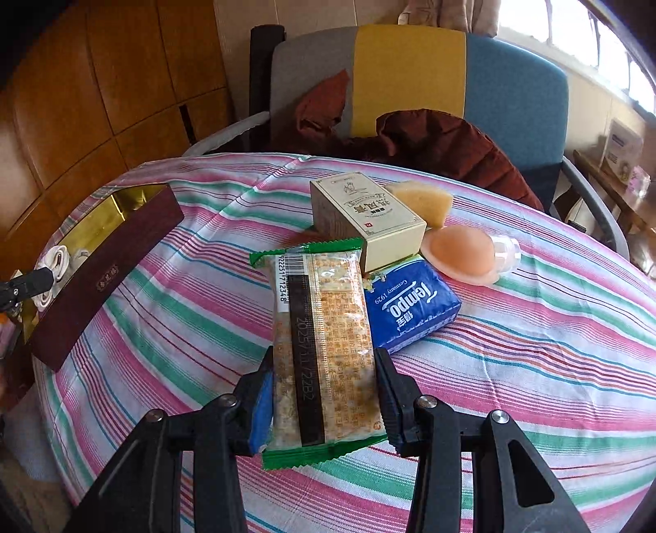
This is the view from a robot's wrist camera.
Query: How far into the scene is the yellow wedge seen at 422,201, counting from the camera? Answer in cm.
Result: Roughly 19.4 cm.
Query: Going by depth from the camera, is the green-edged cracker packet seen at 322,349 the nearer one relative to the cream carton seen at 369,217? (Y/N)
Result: Y
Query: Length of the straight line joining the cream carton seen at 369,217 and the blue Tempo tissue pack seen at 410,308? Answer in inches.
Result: Around 2.7 in.
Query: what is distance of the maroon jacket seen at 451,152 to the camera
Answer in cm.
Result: It's about 38.9 cm away.
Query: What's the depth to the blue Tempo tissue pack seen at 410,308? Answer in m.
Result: That's 0.148 m.
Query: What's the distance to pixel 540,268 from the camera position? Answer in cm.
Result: The depth is 19.1 cm.
